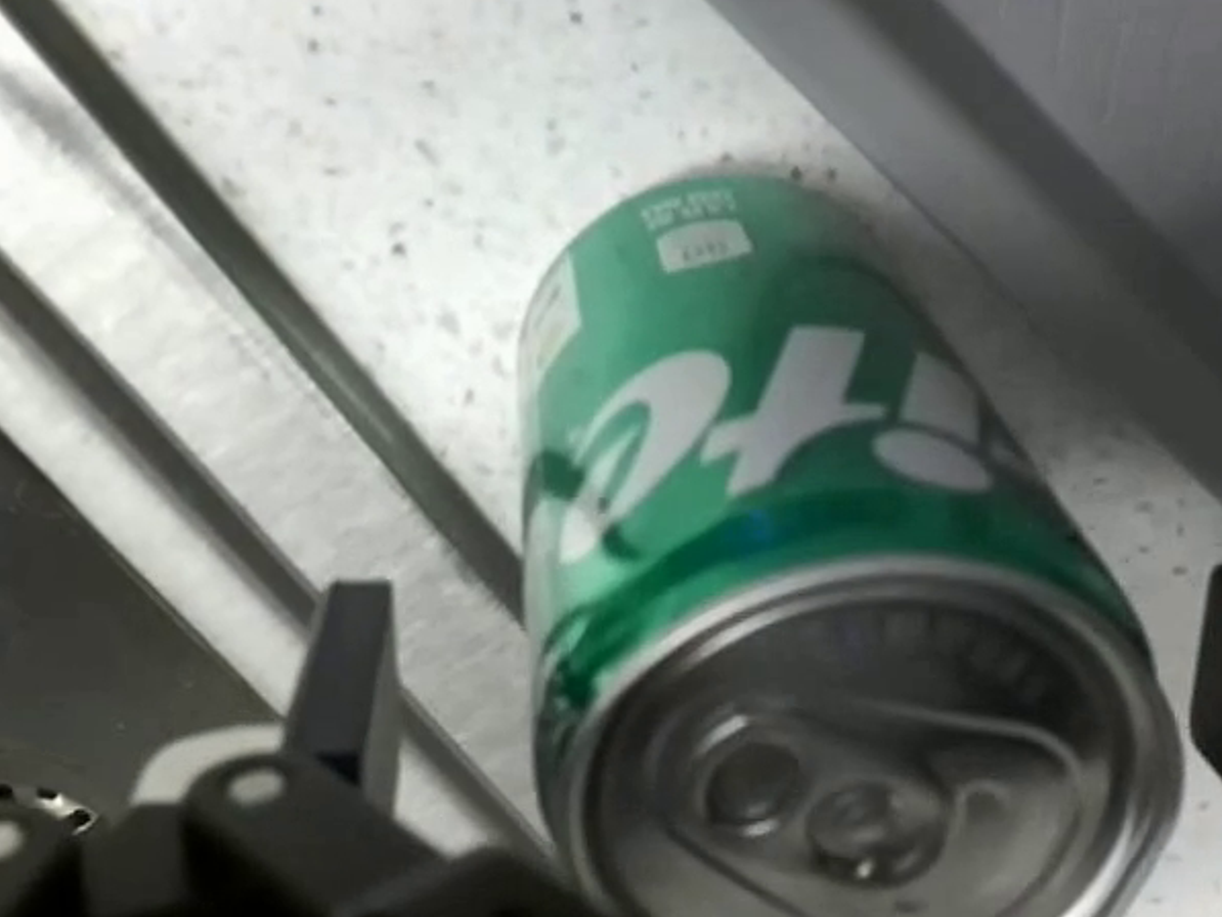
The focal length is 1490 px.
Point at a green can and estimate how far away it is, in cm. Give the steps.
Position in the image: (862, 764)
Edge pixels: (526, 589), (1087, 550)
Size in pixels = √((1087 − 526)² + (589 − 550)²) = 562 px
True size ≈ 5.3 cm
Depth = focal length × true size ÷ size in pixels = 1490 × 5.3 ÷ 562 = 14.1 cm
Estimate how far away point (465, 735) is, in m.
0.247
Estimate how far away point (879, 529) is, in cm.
12.4
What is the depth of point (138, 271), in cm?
20.8
